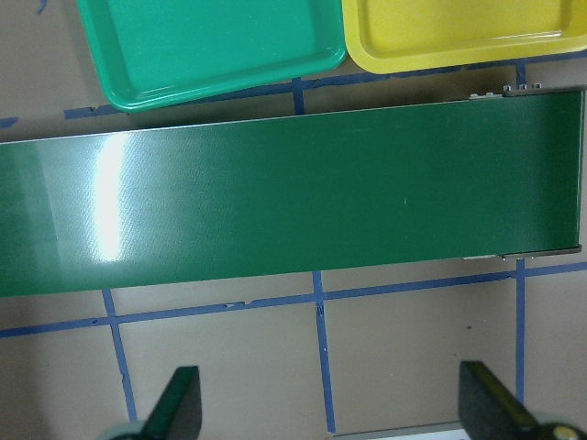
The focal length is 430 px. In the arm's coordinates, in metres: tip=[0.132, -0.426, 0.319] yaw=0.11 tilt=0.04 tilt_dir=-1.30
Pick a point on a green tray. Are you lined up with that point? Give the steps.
Green tray: pixel (161, 54)
Where the gripper would land: (306, 240)
Error right in the image: about -0.143 m
Error up in the image: about 0.187 m
Image right, in the arm's axes = (cos(yaw), sin(yaw)) = (cos(0.11), sin(0.11)) = (0.994, 0.110)
Image up, in the arm's axes = (-sin(yaw), cos(yaw)) = (-0.110, 0.994)
Move = error right * image right + error up * image up = -0.143 * (0.994, 0.110) + 0.187 * (-0.110, 0.994) = (-0.163, 0.170) m
New position = tip + move = (0.132, -0.426) + (-0.163, 0.170) = (-0.031, -0.256) m
Length of the move = sqrt((-0.163)^2 + 0.170^2) = 0.236 m
Lined up (within 0.02 m)? 0.236 >= 0.02, so no
